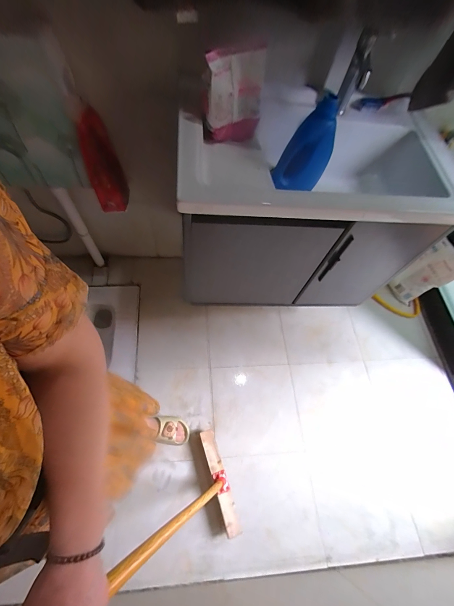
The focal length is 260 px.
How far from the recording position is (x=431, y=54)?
80.7cm

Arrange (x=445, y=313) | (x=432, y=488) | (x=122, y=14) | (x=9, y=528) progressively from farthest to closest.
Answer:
(x=445, y=313), (x=432, y=488), (x=122, y=14), (x=9, y=528)

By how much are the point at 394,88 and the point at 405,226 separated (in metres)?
0.497

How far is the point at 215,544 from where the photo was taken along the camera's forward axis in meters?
0.895

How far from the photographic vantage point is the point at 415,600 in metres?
0.696

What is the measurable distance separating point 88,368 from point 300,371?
46.05 inches

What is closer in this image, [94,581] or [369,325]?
[94,581]

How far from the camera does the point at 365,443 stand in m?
1.166

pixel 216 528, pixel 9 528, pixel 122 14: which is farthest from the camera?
pixel 216 528

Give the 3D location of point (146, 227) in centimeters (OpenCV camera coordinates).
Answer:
(-37.6, -33.2, 123.9)

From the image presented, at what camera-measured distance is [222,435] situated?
3.623 feet

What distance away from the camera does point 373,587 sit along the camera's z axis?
2.515 ft

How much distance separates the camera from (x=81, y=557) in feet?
0.777

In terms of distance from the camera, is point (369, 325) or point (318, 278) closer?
point (318, 278)

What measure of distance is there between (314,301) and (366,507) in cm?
88.2

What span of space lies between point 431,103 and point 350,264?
1.706 feet

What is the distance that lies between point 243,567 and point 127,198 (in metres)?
1.474

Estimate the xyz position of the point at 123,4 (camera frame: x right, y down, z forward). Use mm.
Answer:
(-246, -689, 688)

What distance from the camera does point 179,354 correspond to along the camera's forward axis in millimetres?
1300

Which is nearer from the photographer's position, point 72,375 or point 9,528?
point 9,528

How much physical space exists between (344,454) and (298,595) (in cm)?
53.9

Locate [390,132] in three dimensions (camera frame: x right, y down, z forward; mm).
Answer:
(519, -531, 926)

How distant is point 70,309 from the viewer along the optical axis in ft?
0.748
